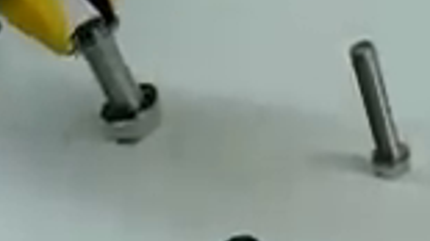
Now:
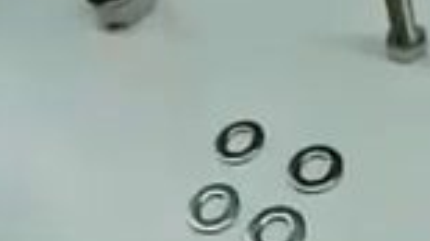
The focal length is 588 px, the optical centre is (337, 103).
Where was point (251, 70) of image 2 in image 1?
[247, 187]
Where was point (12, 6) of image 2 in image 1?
[18, 119]
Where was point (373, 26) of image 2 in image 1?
[358, 146]
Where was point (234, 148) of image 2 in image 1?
out of view
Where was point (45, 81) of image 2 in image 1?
[53, 194]
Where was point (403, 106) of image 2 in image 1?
[390, 218]
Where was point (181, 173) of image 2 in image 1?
out of view
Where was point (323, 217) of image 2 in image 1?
out of view
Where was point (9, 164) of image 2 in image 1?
out of view
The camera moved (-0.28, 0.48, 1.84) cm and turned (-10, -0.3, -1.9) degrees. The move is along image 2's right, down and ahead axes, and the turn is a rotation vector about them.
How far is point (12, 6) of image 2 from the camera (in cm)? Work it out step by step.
Match in image 1: (18, 119)
Lens distortion: too large to triangulate
Estimated depth ≈ 34.8 cm
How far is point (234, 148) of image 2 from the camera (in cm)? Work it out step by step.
Match in image 1: out of view, so can't triangulate
Estimated depth ≈ 21.6 cm
